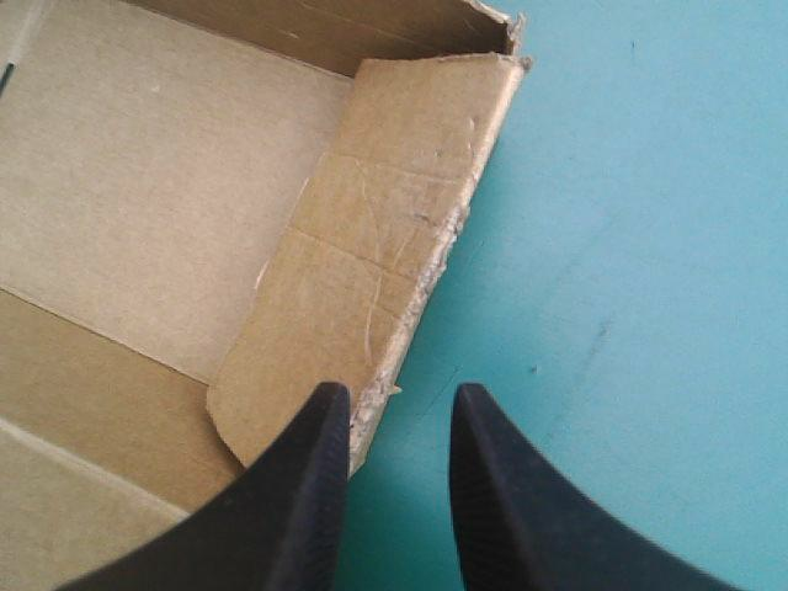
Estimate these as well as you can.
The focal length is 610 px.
The distance separating the box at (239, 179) from the fingertips is twenty-one centimetres.
